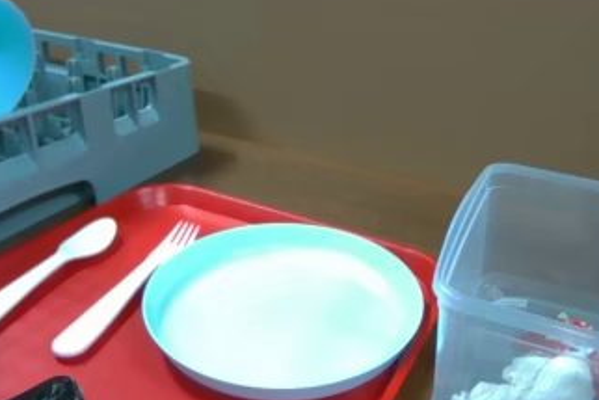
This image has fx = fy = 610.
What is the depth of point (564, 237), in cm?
42.1
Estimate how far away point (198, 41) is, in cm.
67.8
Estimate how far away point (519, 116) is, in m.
0.579
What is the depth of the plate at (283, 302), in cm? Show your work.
Physical size ~ 17.8 cm
Edges: (144, 312), (423, 312)
Apparent size = 423 - 144 = 279 px
Depth = focal length * physical size / apparent size = 610 * 17.8 / 279 = 38.9 cm
